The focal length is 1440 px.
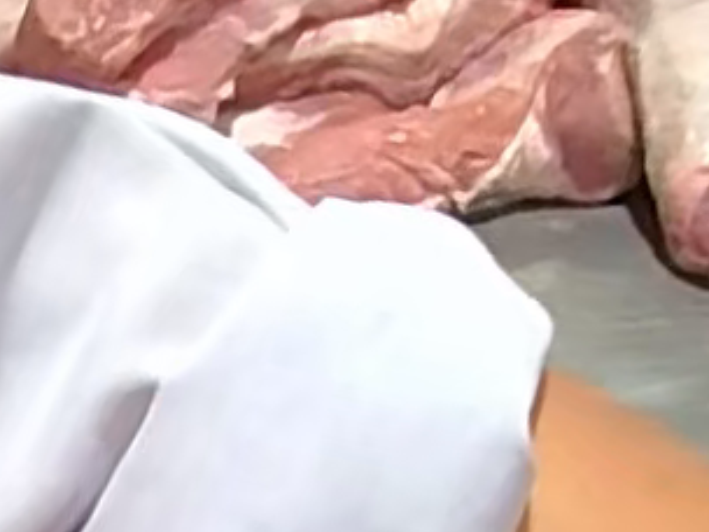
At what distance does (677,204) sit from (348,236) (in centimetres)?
69.7

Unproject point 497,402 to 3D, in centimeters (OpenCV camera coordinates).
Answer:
(2.2, 2.1, 22.1)

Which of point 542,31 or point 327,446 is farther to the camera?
point 542,31

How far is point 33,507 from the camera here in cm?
22.6

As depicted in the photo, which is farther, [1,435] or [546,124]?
[546,124]

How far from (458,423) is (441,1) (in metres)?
0.939

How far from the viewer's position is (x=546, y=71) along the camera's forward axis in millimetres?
1007

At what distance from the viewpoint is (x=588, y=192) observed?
102.3 cm

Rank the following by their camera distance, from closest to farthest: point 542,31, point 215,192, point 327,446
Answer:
point 327,446, point 215,192, point 542,31

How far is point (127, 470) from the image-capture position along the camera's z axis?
0.225 meters

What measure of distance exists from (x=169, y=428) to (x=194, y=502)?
12 mm

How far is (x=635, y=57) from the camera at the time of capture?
3.236ft

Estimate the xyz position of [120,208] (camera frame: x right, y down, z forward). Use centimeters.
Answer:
(-3.8, -0.9, 24.0)

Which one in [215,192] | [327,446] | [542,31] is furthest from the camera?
[542,31]

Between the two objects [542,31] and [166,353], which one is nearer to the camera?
[166,353]

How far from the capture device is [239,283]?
0.782 ft

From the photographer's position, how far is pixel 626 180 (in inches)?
39.65

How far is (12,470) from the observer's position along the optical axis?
227 millimetres

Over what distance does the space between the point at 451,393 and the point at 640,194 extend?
812mm

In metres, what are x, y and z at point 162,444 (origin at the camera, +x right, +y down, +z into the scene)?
(-0.030, 0.028, 0.224)

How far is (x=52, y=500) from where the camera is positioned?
0.226 meters
